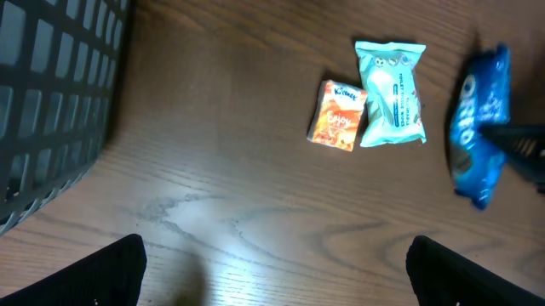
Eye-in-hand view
distance from camera to the teal packet near (388, 59)?
(A) 0.31 metres
(B) 0.10 metres
(C) 0.55 metres
(D) 0.18 metres

A

Should the TCP slide left or right to align with the teal packet near (388, 59)?
(A) right
(B) left

A

Camera-to-blue snack packet near (478, 158) range?
(A) 0.95 metres
(B) 0.35 metres
(C) 0.57 metres
(D) 0.21 metres

B

How far left or right of the fingertips is the blue snack packet near (478, 158)?
(A) 0.26 metres to the left
(B) 0.26 metres to the right

B

What is the vertical displacement of the teal packet near (388, 59) from the gripper axis in the gripper frame?
(A) 0.03 metres down
(B) 0.03 metres up

B

